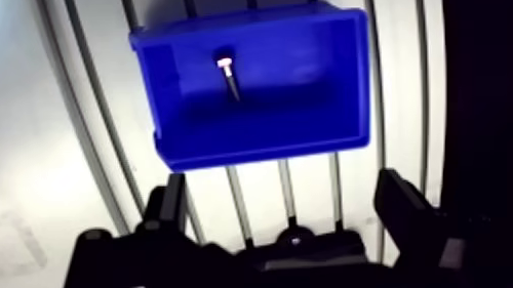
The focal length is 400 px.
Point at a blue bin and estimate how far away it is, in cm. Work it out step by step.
Pixel: (298, 46)
Edge pixels: (149, 98), (368, 72)
Apparent size = sqrt((368 - 149)^2 + (98 - 72)^2) = 221 px
Actual size ≈ 16.7 cm
Depth = focal length * actual size / apparent size = 400 * 16.7 / 221 = 30.2 cm
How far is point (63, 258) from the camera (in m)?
0.42
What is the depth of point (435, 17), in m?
0.30
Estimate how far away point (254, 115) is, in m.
0.33
